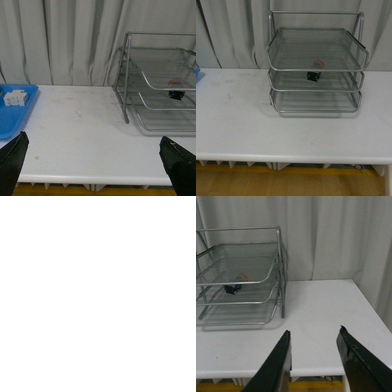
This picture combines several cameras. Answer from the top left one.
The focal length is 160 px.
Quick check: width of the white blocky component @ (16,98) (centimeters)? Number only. 8.3
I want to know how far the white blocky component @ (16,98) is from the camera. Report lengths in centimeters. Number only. 58.5
